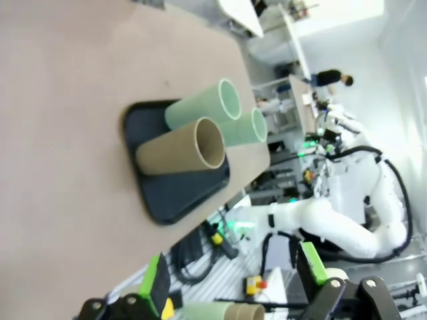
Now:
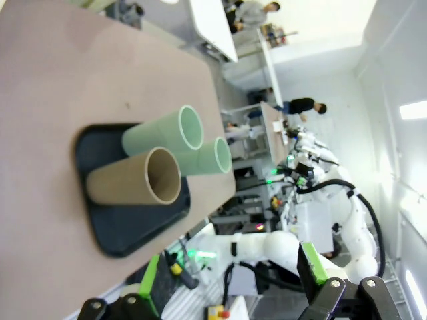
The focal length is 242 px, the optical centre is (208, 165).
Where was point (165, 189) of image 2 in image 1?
[211, 155]
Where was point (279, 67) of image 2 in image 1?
[305, 39]
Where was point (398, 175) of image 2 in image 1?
[426, 147]
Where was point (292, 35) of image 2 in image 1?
[313, 7]
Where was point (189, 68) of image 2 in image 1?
[219, 46]
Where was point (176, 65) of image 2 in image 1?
[206, 43]
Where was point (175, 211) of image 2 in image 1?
[217, 181]
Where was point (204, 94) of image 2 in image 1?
[235, 70]
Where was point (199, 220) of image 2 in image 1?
[238, 191]
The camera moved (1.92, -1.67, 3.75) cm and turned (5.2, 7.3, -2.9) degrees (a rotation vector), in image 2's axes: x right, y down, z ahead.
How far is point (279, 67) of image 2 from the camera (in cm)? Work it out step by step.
In image 1: (305, 39)
Lens distortion: too large to triangulate
Estimated depth: about 366.8 cm
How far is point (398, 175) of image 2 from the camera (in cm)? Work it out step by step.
In image 1: (426, 147)
Lens distortion: too large to triangulate
Estimated depth: about 310.9 cm
